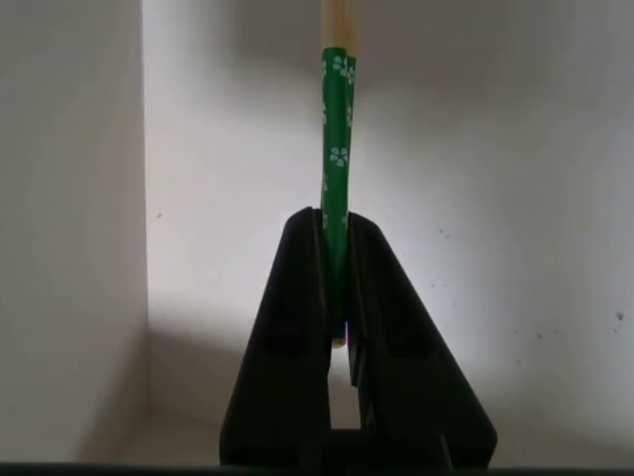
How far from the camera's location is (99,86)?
153 millimetres

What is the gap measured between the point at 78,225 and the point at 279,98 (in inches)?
3.67

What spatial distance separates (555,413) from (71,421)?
22.6cm

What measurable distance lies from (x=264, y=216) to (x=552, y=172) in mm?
123

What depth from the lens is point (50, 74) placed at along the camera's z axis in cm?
12.8

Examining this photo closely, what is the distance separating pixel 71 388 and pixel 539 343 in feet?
0.680

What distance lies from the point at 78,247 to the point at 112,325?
0.170ft

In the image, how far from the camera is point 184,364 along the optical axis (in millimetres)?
239

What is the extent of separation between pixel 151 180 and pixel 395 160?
11.1 cm

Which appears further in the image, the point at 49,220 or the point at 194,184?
the point at 194,184

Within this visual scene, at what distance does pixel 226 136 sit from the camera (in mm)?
188

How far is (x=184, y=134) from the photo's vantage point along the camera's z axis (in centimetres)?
18.8

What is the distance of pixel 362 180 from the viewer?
0.189 metres

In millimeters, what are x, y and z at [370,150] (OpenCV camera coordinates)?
(22, -37, 184)

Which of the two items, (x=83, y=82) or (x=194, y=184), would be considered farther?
(x=194, y=184)

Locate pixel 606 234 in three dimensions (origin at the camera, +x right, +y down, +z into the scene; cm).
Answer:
(12.1, -0.1, 18.5)

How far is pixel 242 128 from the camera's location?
0.186m

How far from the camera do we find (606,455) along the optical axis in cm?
22.5

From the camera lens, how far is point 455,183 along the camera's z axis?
0.185 m

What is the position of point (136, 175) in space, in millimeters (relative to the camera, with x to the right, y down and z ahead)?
(-81, -28, 190)

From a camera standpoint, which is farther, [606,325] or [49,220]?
[606,325]
